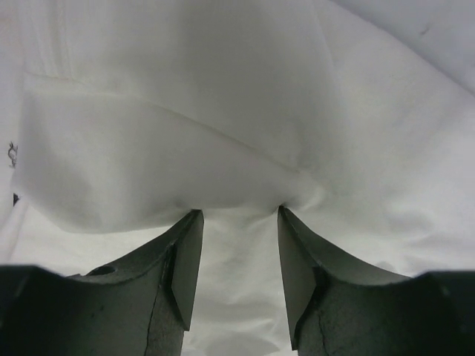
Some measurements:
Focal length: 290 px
Can you tell me the distance from the gripper's fingers to the cloth at (151, 110) in mm?

The distance separating the cloth at (151, 110) from the fingertips is 66 mm.

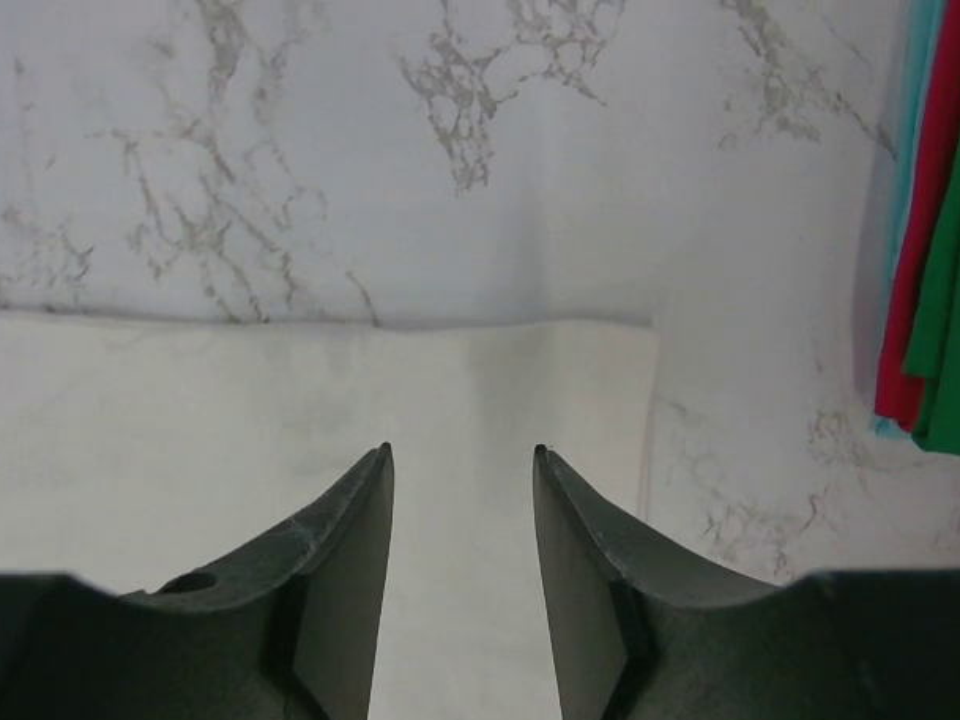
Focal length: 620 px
Can you tell me the distance from the gripper's fingers to the cloth at (900, 393) in mm?

The distance separating the cloth at (900, 393) from the fingertips is 145 mm.

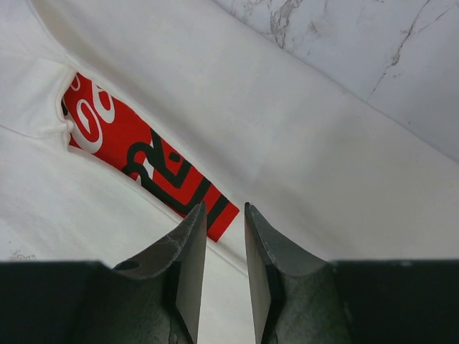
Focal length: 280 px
Can you tell me the distance from the gripper's fingers to the white t-shirt at (340, 178) in mm?

The distance separating the white t-shirt at (340, 178) from the fingertips is 83 mm.

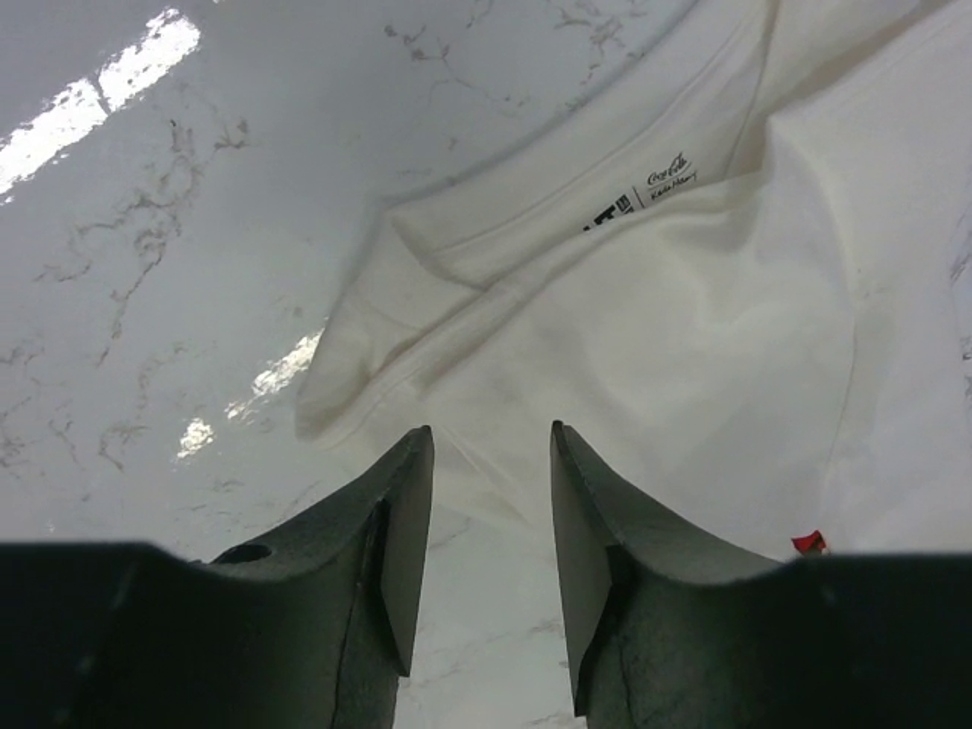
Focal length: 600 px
Can you tell me the distance from the gripper's fingers to the white cloth at (747, 340) in mm?

The distance separating the white cloth at (747, 340) from the fingertips is 170 mm.

